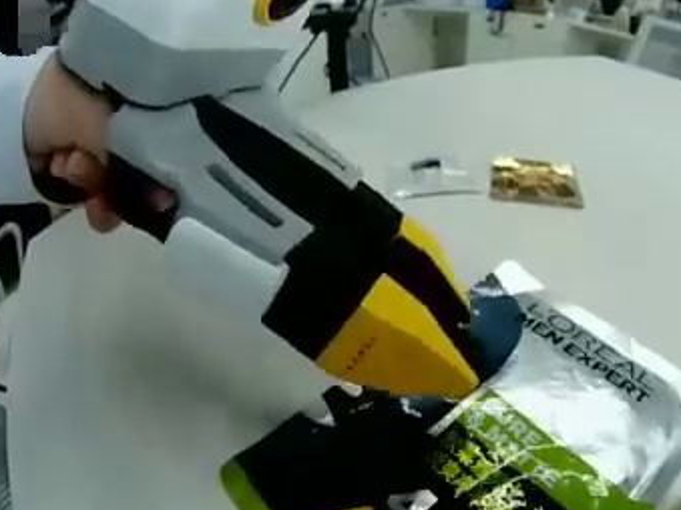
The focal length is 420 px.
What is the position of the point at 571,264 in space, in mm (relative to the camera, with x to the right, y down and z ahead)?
(119, 2, 198)

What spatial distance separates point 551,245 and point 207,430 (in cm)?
19.5

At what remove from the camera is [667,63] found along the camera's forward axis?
1217 millimetres

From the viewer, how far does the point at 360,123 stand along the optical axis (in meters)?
0.43

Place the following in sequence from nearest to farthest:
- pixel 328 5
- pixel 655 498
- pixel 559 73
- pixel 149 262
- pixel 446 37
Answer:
pixel 655 498, pixel 149 262, pixel 328 5, pixel 559 73, pixel 446 37

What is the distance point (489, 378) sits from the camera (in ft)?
0.48

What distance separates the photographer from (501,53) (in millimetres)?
2517

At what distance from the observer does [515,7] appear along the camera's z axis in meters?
2.38

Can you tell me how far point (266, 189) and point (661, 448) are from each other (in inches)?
6.09

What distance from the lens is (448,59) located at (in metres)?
3.33

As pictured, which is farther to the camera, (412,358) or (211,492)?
(211,492)

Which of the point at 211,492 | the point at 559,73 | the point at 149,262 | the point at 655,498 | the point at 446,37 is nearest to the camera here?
the point at 655,498

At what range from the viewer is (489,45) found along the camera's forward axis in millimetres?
2579

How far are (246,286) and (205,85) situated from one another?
0.216 ft

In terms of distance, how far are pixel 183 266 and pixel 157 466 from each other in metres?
0.10

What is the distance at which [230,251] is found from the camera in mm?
100

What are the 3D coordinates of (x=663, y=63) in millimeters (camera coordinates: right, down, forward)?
(1178, -850, 1219)

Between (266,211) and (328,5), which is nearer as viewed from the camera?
(266,211)

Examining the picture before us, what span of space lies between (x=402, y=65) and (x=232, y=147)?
147.52 inches

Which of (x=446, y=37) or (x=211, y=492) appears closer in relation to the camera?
(x=211, y=492)

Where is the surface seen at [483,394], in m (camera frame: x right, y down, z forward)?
(0.050, 0.050, 0.141)

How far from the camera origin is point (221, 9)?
0.321ft

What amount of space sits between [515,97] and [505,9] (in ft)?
8.57
